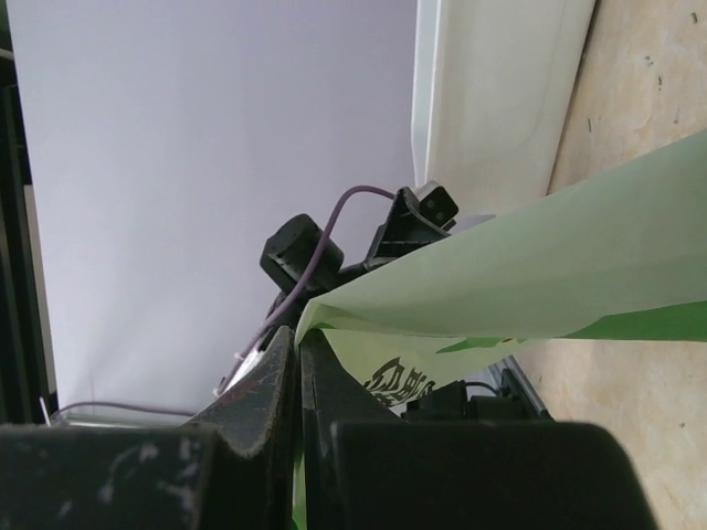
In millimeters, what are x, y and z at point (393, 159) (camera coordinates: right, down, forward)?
(72, -194, 889)

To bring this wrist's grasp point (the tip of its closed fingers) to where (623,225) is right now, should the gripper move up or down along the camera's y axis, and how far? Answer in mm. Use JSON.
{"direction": "up", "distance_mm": 34}

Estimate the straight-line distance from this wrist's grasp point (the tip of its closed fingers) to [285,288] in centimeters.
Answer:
36.6

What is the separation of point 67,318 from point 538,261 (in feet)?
3.604

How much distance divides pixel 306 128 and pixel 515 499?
0.901 m

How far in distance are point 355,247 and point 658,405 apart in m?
0.633

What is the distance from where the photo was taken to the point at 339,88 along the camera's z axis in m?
0.868

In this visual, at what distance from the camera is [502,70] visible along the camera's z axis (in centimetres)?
47.4

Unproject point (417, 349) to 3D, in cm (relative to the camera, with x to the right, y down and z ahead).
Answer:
(2.2, 3.0, 17.2)

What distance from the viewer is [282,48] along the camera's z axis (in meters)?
0.858

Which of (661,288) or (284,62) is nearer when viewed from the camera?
(661,288)

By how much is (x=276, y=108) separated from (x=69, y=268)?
563 mm

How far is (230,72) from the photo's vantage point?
0.872 metres

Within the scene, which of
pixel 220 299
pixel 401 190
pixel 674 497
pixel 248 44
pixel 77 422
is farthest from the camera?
pixel 77 422

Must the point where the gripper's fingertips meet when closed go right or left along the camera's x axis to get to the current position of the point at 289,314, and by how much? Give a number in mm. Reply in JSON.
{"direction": "left", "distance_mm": 54}

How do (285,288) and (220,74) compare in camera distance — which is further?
(220,74)

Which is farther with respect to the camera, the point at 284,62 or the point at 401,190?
the point at 284,62

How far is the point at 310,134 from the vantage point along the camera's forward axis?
2.912ft

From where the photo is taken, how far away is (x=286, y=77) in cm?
86.9

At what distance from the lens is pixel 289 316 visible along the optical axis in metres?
0.516

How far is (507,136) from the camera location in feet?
1.714

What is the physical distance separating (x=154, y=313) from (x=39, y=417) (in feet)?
7.523

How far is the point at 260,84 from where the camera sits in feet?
2.867

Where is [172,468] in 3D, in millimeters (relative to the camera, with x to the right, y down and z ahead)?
(-12, 14, 31)

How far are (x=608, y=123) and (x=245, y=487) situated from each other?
0.470 m

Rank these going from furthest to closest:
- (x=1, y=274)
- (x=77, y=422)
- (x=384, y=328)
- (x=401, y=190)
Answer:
1. (x=1, y=274)
2. (x=77, y=422)
3. (x=401, y=190)
4. (x=384, y=328)

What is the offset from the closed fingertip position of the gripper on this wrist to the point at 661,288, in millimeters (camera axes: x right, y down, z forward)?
(120, -13, 21)
